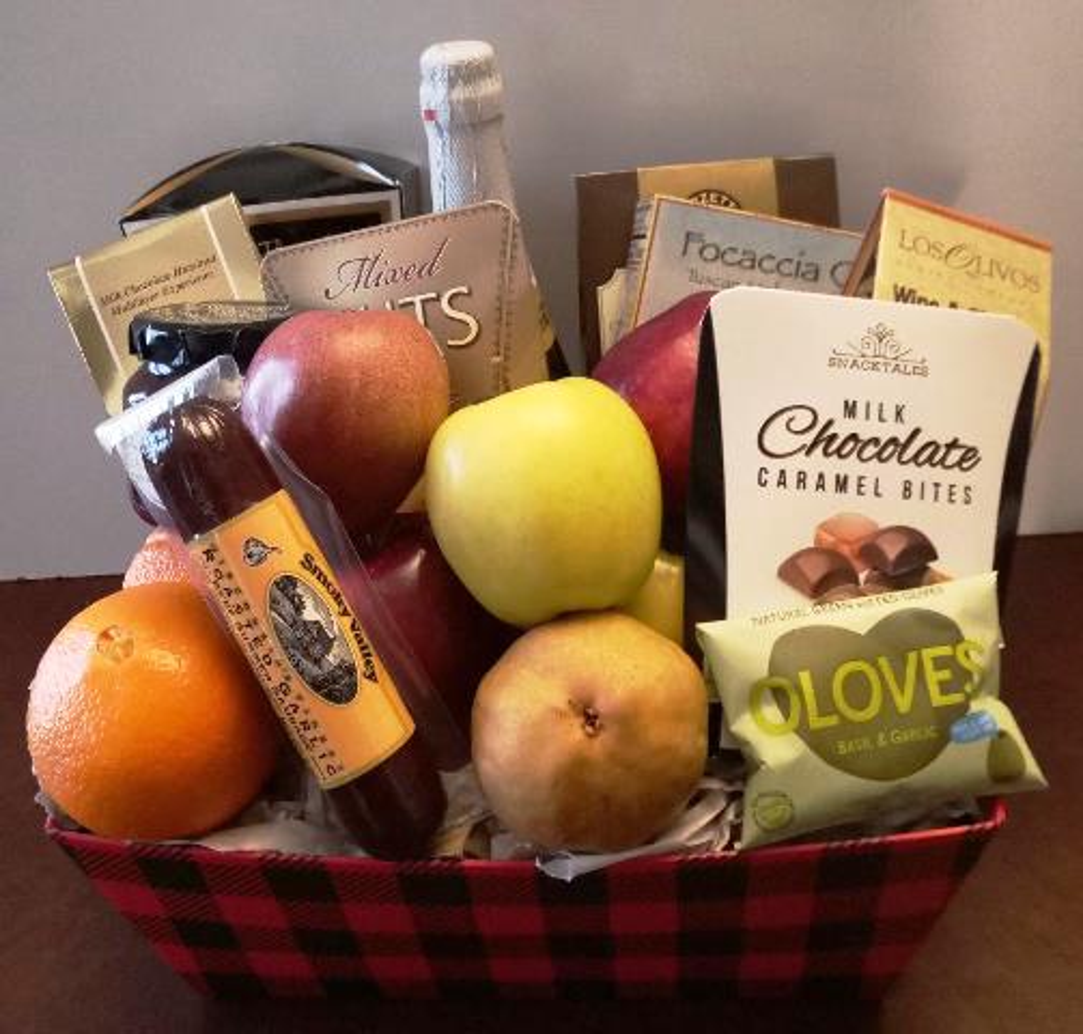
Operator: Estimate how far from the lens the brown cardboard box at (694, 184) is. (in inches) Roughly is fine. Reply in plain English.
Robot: The estimated depth of the brown cardboard box at (694, 184) from the camera is 28 in.
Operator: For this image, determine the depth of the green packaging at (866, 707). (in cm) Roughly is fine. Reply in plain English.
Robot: The camera sees the green packaging at (866, 707) at a depth of 55 cm.
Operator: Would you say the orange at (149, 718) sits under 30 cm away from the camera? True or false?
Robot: false
